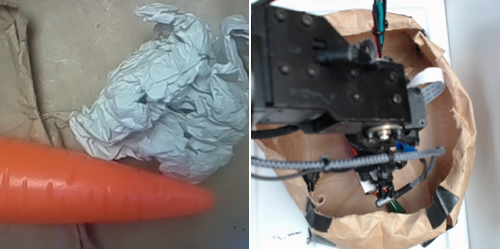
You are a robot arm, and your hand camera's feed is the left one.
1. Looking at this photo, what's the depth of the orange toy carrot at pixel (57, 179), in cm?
Approximately 10.3 cm.
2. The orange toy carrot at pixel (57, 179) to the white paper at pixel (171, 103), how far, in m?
Somewhere around 0.038 m.
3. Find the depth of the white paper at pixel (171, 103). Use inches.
It's roughly 3.9 in from the lens.
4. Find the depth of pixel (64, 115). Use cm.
Approximately 12.3 cm.
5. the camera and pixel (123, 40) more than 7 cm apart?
yes
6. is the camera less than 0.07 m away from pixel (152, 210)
no
